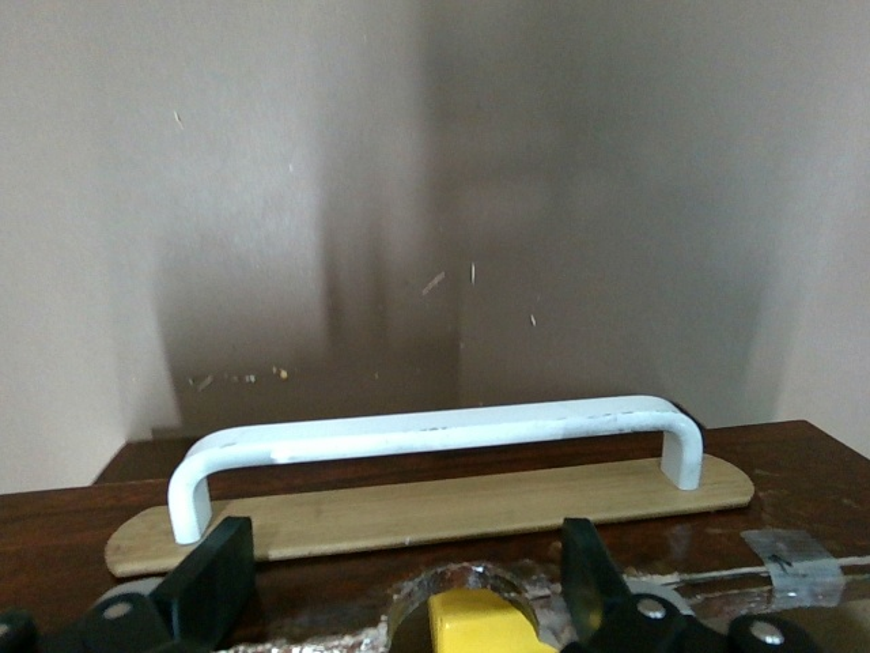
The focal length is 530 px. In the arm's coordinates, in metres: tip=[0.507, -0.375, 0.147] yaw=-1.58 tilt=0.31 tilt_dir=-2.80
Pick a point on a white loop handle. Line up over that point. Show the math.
White loop handle: at (435, 442)
Spot straight below the gripper: (406, 531)
Gap right in the picture ≈ 0.010 m
Gap up in the picture ≈ 0.030 m
Picture right, in the arm's axes = (cos(yaw), sin(yaw)) = (cos(-1.58), sin(-1.58)) = (-0.009, -1.000)
Picture up, in the arm's axes = (-sin(yaw), cos(yaw)) = (1.000, -0.009)
Move = gap right · picture right + gap up · picture up = 0.010 · (-0.009, -1.000) + 0.030 · (1.000, -0.009) = (0.030, -0.010) m
Goal = tip + move = (0.507, -0.375) + (0.030, -0.010) = (0.537, -0.385) m
Distance to move = √(0.030² + (-0.010)²) = 0.032 m
Lined up before the move (within 0.02 m)? 0.032 ≥ 0.02, so no
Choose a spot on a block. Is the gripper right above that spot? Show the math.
Block: at (487, 622)
Spot straight below the gripper: (406, 531)
Gap right in the picture ≈ 0.021 m
Gap up in the picture ≈ -0.018 m
Picture right, in the arm's axes = (cos(yaw), sin(yaw)) = (cos(-1.58), sin(-1.58)) = (-0.009, -1.000)
Picture up, in the arm's axes = (-sin(yaw), cos(yaw)) = (1.000, -0.009)
Move = gap right · picture right + gap up · picture up = 0.021 · (-0.009, -1.000) + (-0.018) · (1.000, -0.009) = (-0.018, -0.021) m
Goal = tip + move = (0.507, -0.375) + (-0.018, -0.021) = (0.489, -0.396) m
Distance to move = √((-0.018)² + (-0.021)²) = 0.028 m
Lined up (within 0.02 m)? 0.028 ≥ 0.02, so no
